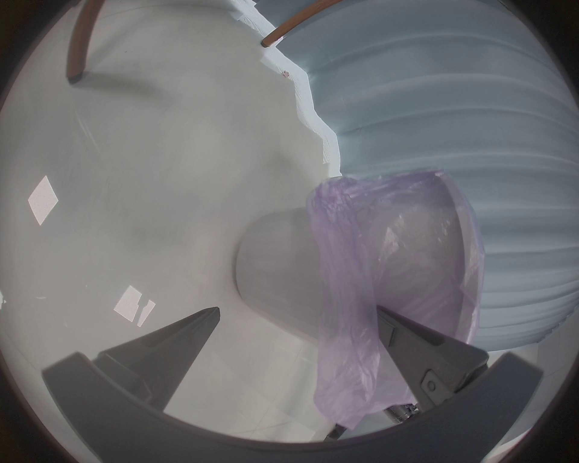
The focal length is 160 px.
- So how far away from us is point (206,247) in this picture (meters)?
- 0.182 meters.
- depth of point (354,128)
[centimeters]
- 41.8 centimeters.
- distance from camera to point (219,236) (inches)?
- 7.8 inches.
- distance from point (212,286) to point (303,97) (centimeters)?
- 49.4 centimeters.
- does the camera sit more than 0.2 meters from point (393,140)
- Yes.
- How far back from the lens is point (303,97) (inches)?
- 13.8 inches.
